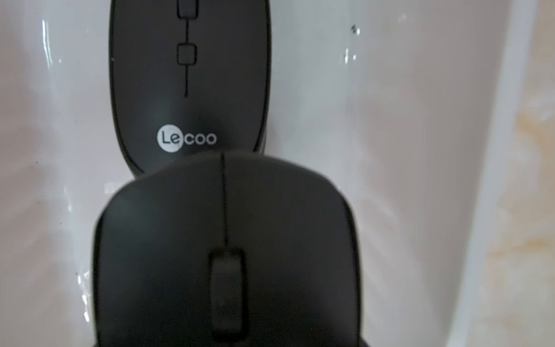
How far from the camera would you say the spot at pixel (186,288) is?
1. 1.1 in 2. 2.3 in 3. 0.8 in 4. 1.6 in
2
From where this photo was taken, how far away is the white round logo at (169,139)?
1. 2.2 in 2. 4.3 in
2
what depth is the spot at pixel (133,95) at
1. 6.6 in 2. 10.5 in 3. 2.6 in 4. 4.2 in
4
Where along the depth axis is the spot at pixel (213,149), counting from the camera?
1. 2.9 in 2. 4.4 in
2
